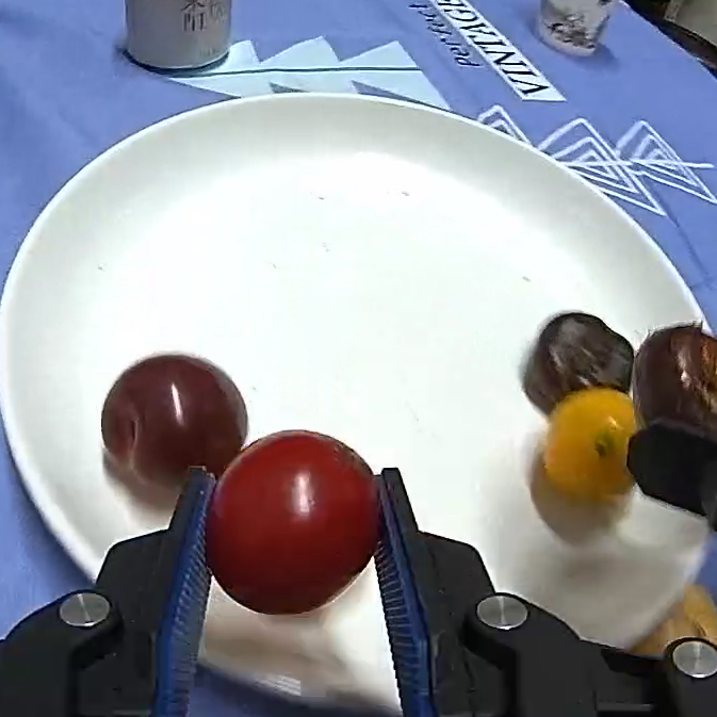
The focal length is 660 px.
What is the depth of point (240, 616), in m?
0.161
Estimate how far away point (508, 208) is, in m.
0.288
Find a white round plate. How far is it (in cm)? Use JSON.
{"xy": [346, 237], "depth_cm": 27.5}
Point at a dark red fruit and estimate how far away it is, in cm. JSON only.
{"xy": [173, 414], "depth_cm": 16.8}
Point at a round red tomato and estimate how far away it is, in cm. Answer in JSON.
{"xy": [293, 519], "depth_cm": 10.0}
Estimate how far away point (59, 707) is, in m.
0.060
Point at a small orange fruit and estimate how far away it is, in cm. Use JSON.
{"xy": [588, 444], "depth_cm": 18.1}
